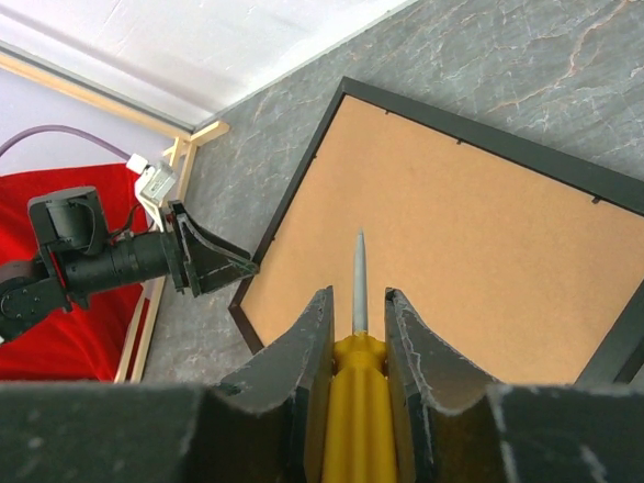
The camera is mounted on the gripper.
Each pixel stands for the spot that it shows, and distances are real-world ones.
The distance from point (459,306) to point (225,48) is 60.8 cm.
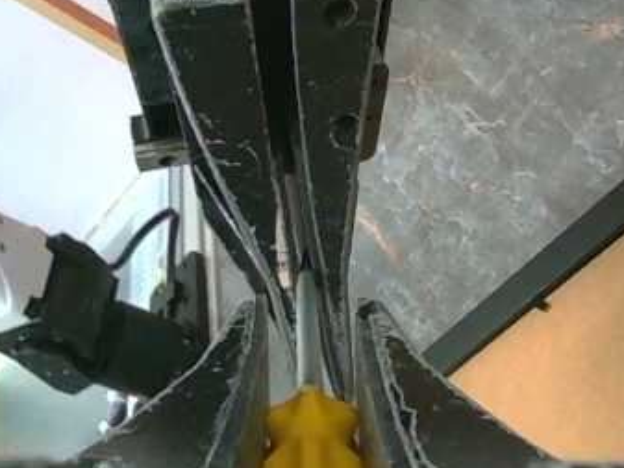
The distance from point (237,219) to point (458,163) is 26.9 cm.
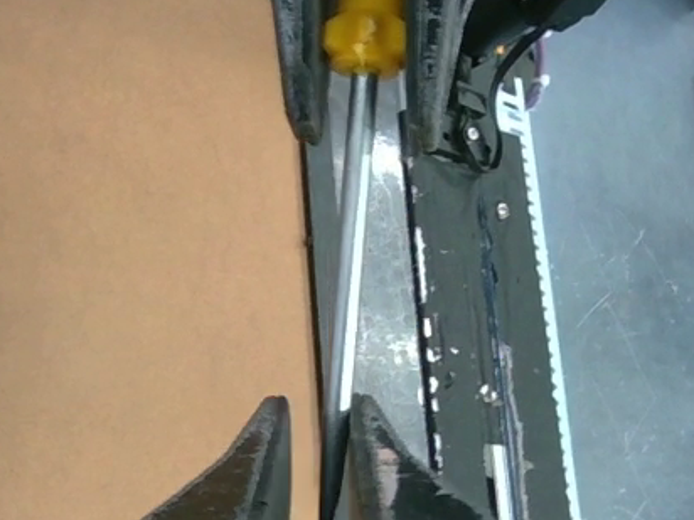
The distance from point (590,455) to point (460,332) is 14.3 cm.
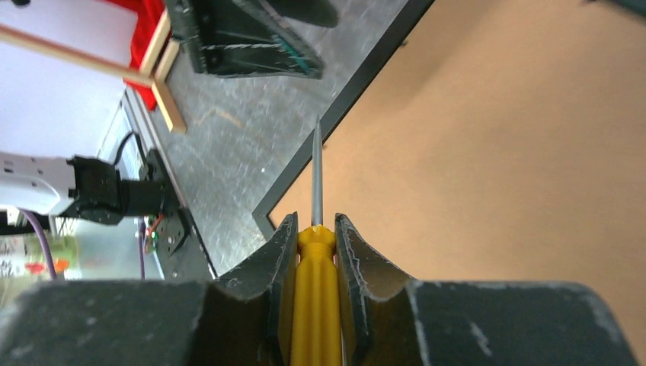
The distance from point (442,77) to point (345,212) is 14.0 cm.
